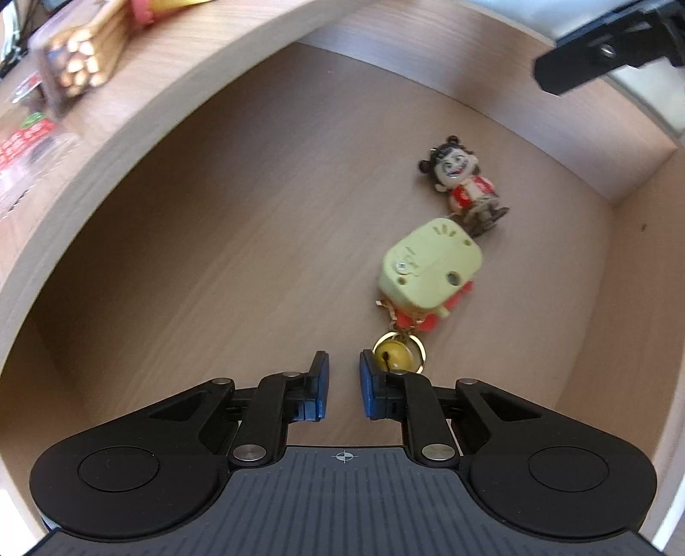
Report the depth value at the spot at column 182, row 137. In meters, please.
It's 0.194 m away.
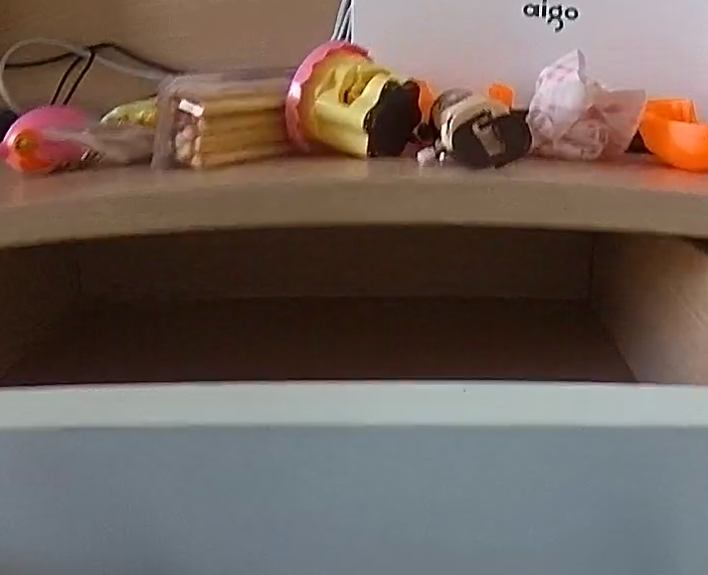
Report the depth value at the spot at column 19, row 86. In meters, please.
It's 0.851 m away.
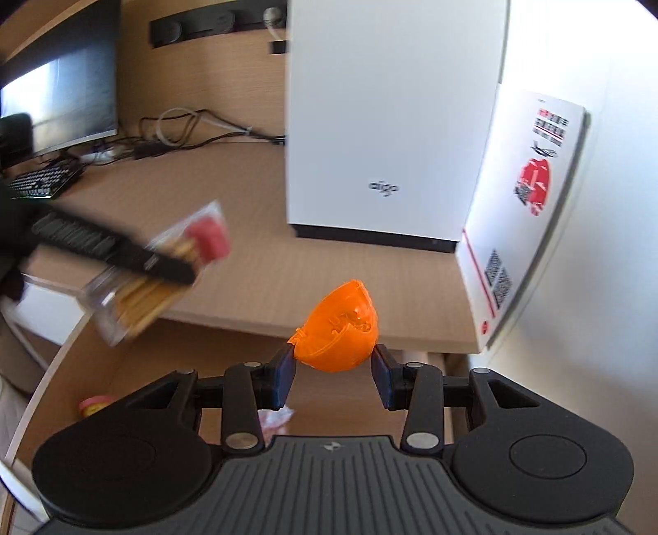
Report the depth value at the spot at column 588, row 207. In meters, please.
It's 0.149 m away.
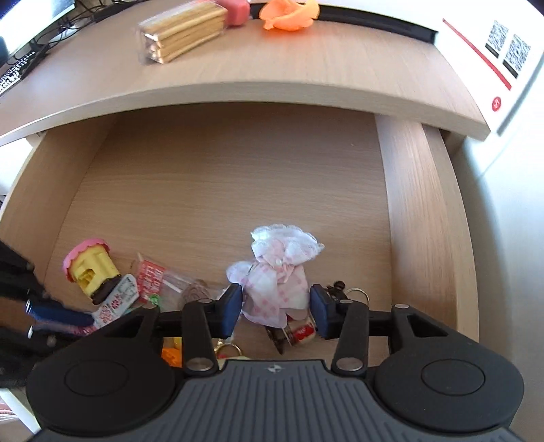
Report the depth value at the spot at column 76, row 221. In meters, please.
It's 0.232 m away.
